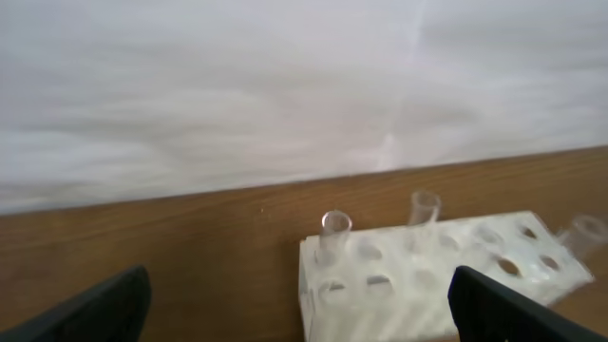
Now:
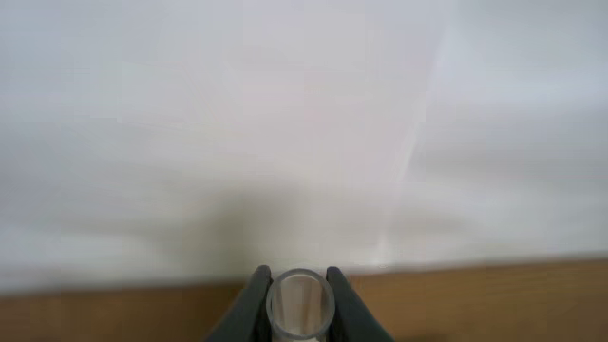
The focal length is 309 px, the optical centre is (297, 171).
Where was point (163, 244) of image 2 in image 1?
[157, 142]
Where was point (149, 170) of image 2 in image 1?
[134, 40]
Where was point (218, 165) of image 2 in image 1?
[213, 32]
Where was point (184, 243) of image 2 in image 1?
[180, 140]
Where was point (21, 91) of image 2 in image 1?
out of view
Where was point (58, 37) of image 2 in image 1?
out of view
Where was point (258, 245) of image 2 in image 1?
[260, 139]
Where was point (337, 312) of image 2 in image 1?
on the gripper
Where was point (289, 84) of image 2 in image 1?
out of view
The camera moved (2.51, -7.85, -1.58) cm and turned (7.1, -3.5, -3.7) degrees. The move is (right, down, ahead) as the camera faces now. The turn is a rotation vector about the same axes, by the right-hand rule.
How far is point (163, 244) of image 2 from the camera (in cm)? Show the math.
Same point in image 1: (157, 142)
Lens distortion: small
With the camera's turn undone = (157, 142) rotated by (-7.1, 3.5, 3.7) degrees = (181, 173)
Parallax in y = 173 - 244 = -71 px
Pixels from centre = 173 - 171 = 2 px
Depth = (focal length * move down - pixels from centre * move ahead) / parallax = (309 * (-7.85) - 2 * (-1.58)) / (-71) = (-2425.65 - (-3.16)) / (-71) = -2422.49 / (-71) = 34.1 cm
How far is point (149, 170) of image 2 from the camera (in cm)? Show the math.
Same point in image 1: (134, 40)
Lens distortion: small
With the camera's turn undone = (134, 40) rotated by (-7.1, 3.5, 3.7) degrees = (171, 77)
Parallax in y = 77 - 170 = -93 px
Pixels from centre = 77 - 171 = -94 px
Depth = (focal length * move down - pixels from centre * move ahead) / parallax = (309 * (-7.85) - (-94) * (-1.58)) / (-93) = (-2425.65 - 148.52) / (-93) = -2574.17 / (-93) = 27.7 cm
